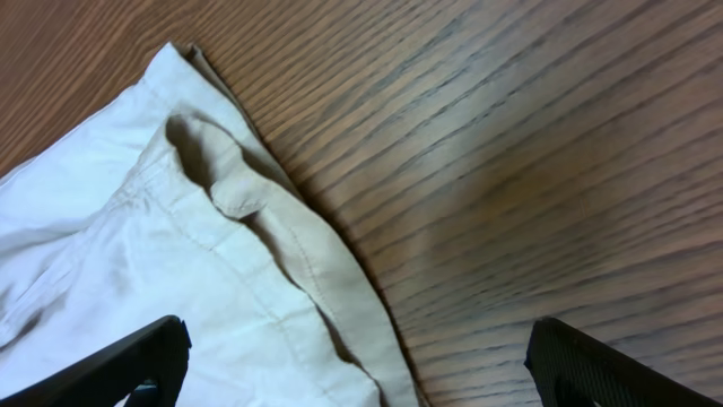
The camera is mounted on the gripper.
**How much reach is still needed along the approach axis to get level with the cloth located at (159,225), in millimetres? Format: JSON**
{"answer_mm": 116}

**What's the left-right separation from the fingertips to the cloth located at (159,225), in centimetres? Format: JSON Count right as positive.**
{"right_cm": -11.7}

